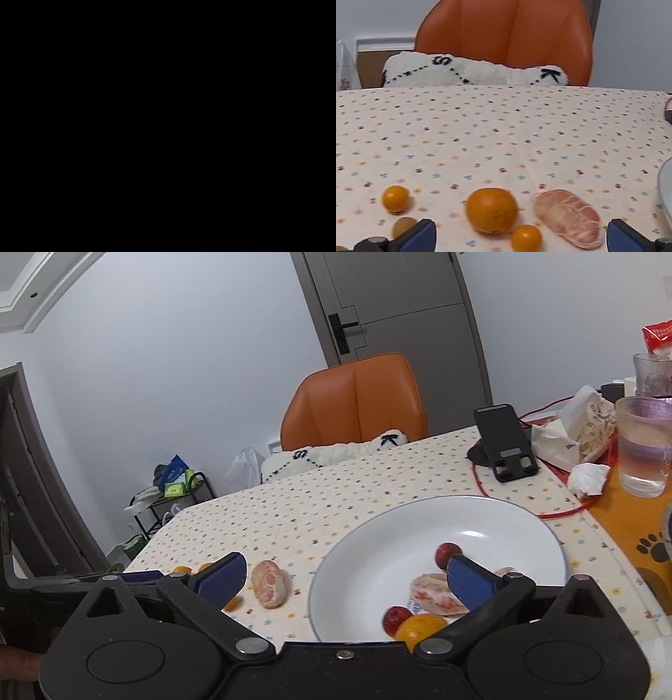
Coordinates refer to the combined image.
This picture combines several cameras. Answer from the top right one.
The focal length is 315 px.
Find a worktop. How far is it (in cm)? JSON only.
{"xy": [483, 129], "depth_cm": 40.7}
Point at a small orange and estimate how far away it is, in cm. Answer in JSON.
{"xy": [526, 240], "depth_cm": 23.8}
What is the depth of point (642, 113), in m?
0.519
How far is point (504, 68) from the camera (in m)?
0.778
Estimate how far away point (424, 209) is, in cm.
27.2
